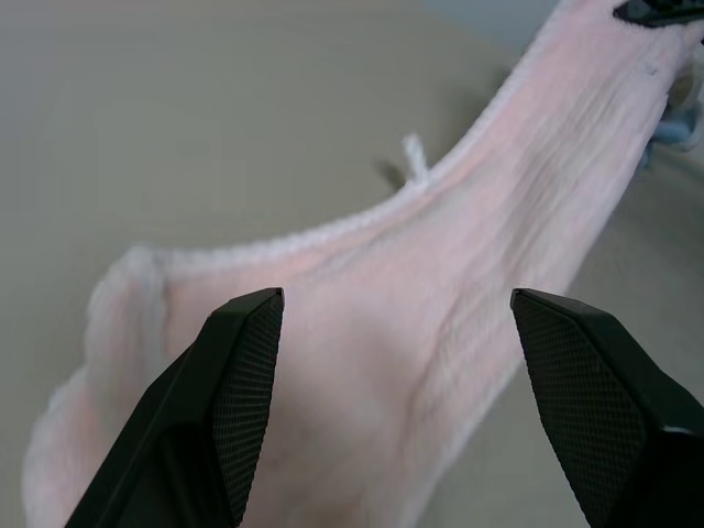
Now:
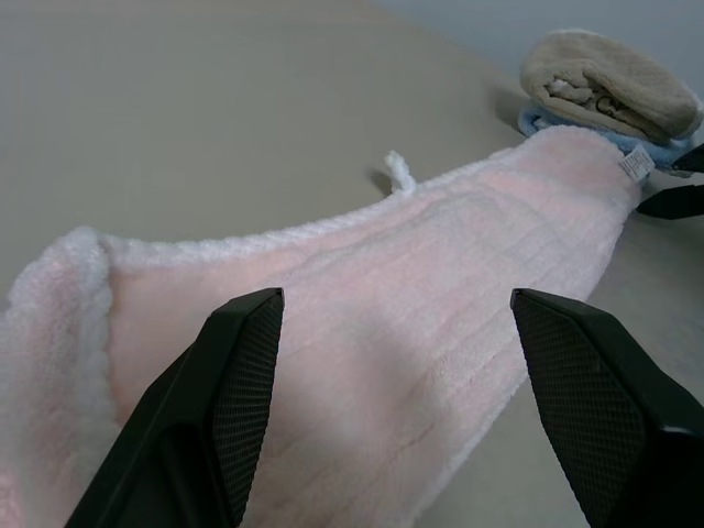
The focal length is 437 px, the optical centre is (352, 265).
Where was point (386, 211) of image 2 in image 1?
[398, 208]
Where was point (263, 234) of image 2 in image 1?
[287, 237]
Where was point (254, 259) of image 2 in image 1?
[280, 261]
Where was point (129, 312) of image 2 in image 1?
[178, 318]
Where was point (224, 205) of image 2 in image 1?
[249, 212]
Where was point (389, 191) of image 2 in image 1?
[401, 185]
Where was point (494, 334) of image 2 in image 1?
[500, 319]
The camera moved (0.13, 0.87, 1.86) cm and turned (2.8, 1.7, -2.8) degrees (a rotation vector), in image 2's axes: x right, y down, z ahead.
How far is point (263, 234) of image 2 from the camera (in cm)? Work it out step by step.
Same point in image 1: (287, 237)
Lens distortion: small
Corrected for the turn = (287, 237) rotated by (-2.8, -1.7, 2.8) degrees = (275, 255)
Parallax in y = 255 - 234 = 21 px
Pixels from centre = 255 - 265 = -10 px
Depth = (focal length × move down - pixels from centre × move ahead) / parallax = (437 × 0.87 - (-10) × 1.86) / 21 = (380.19 - (-18.6)) / 21 = 398.79 / 21 = 19.0 cm
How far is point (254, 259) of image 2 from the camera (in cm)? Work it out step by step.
Same point in image 1: (280, 261)
Lens distortion: small
Corrected for the turn = (280, 261) rotated by (-2.8, -1.7, 2.8) degrees = (266, 279)
Parallax in y = 279 - 259 = 20 px
Pixels from centre = 279 - 265 = 14 px
Depth = (focal length × move down - pixels from centre × move ahead) / parallax = (437 × 0.87 - 14 × 1.86) / 20 = (380.19 - 26.04) / 20 = 354.15 / 20 = 17.7 cm
